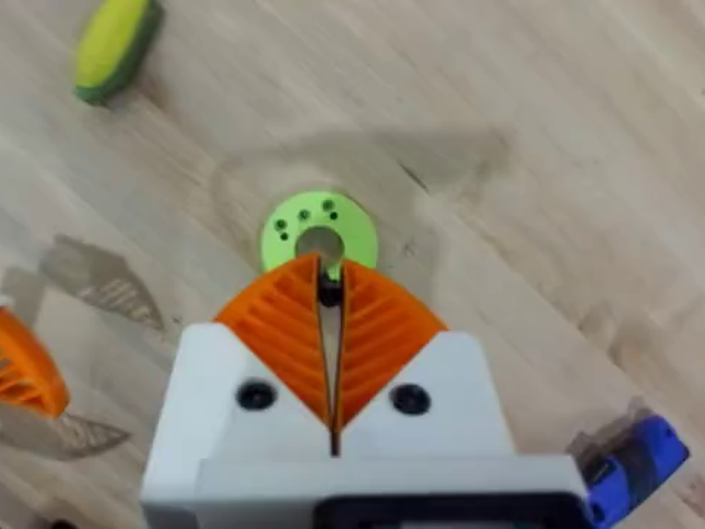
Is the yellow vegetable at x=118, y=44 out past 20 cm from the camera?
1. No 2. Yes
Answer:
2.
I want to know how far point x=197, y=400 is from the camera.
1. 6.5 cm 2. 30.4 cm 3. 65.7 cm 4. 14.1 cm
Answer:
4.
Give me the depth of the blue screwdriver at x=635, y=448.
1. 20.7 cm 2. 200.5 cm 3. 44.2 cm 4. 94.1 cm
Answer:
3.
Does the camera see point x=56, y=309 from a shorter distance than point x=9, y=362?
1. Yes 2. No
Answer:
2.
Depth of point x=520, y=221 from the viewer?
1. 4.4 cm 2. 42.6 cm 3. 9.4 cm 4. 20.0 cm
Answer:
2.
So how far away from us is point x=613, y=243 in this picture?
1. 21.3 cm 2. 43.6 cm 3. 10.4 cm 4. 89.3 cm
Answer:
2.
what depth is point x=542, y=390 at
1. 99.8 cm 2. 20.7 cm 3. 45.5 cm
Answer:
3.
